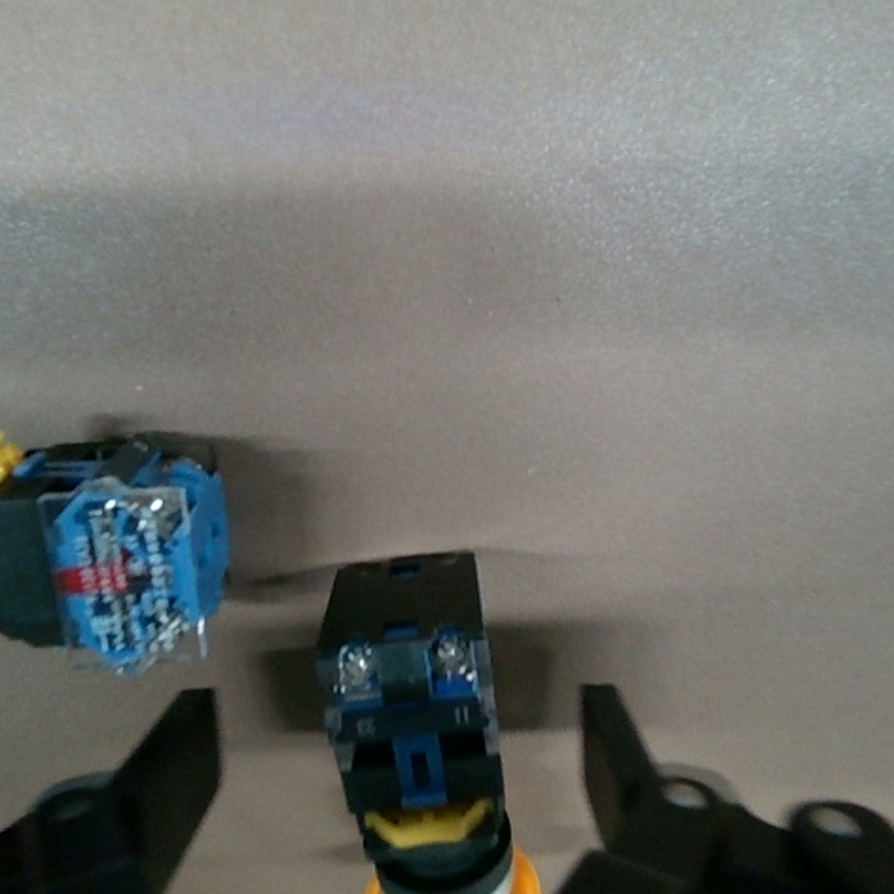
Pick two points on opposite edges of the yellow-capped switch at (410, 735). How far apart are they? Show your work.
Actual size ≈ 2.9 cm
Edge pixels: (334, 750), (496, 719)
Size in the image = √((496 − 334)² + (750 − 719)²) = 165 px
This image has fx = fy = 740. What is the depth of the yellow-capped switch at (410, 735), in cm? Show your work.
Depth = focal length × actual size / size in the image = 740 × 2.9 / 165 = 13.0 cm
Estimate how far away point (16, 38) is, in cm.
12.5
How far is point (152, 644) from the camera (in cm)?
12.8
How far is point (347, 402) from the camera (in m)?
0.144
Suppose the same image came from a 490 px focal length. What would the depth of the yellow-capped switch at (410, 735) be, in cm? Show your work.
Depth = focal length × actual size / size in the image = 490 × 2.9 / 165 = 8.6 cm
